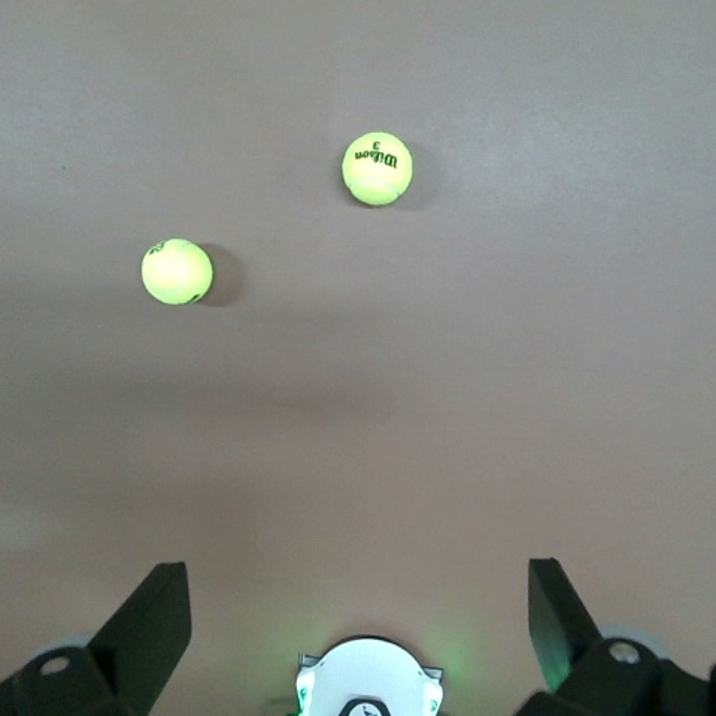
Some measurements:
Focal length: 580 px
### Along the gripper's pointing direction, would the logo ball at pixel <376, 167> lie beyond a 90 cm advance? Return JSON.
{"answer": false}

